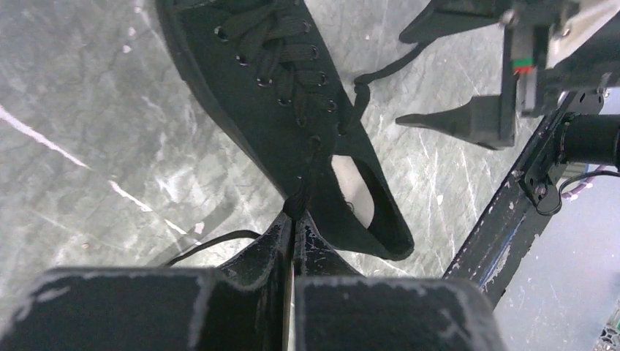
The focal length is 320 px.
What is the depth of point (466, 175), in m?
0.35
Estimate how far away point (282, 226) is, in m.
0.12
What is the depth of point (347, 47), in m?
0.25
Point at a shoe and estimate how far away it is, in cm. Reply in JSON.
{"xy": [248, 50], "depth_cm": 17.7}
